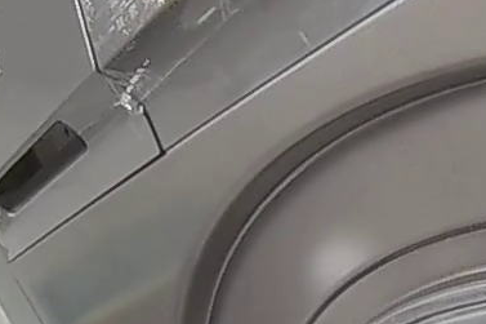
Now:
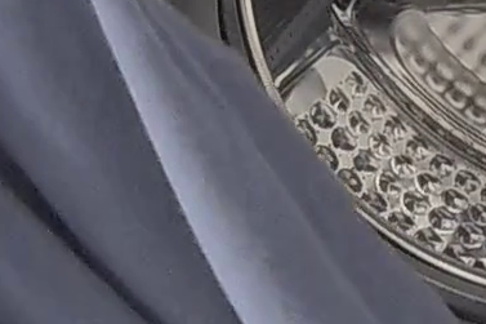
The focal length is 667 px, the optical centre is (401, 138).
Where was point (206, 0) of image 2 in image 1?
out of view
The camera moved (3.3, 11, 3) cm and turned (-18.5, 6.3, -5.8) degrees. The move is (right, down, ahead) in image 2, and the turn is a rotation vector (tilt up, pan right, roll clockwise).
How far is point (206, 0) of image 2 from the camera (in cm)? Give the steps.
Match in image 1: out of view, so can't triangulate
Depth by eye ≈ 32.5 cm
